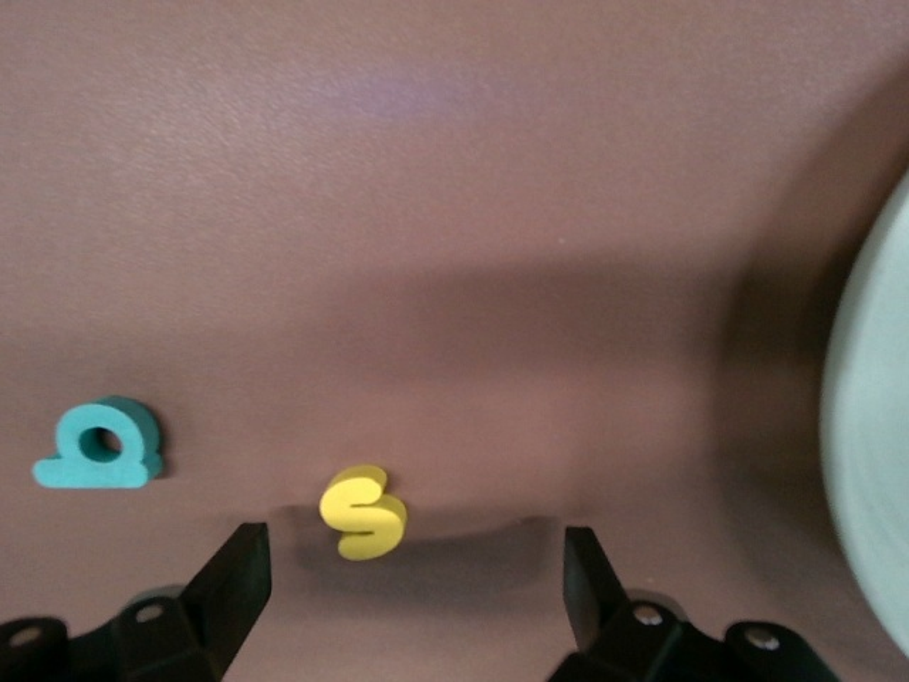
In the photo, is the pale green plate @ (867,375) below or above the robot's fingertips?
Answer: In the photo, the pale green plate @ (867,375) is above the robot's fingertips.
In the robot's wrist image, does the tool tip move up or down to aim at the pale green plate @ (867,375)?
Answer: Shift up.
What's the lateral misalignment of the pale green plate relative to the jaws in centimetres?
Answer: 11.0 cm to the right, approximately.
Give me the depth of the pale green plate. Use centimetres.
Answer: 13.3 cm.
